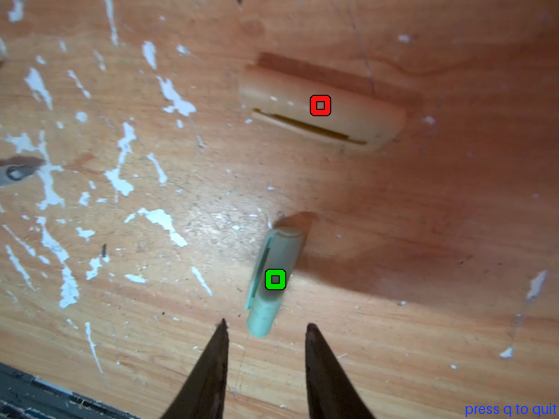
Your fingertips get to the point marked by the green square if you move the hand 0.00 m to the right, 0.01 m up and 0.02 m forward.
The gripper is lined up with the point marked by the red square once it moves 0.02 m to the right and 0.08 m up.
